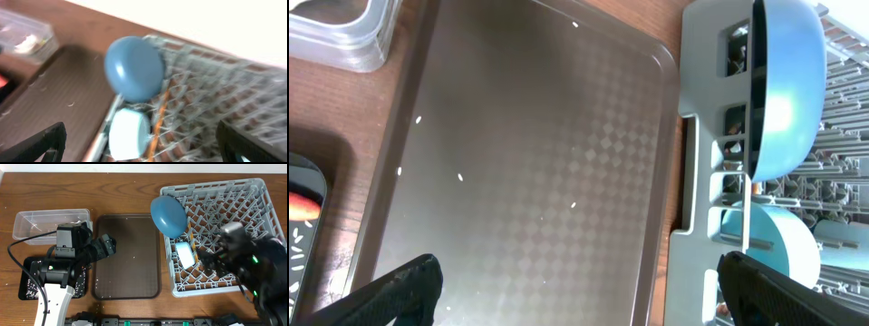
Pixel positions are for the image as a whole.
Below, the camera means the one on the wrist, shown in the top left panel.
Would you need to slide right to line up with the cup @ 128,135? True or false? false
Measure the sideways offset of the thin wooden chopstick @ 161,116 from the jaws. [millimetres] right: 56mm
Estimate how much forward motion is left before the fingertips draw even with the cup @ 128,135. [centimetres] 14.9cm
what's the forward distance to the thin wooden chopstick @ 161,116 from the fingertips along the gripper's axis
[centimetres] 27.7cm
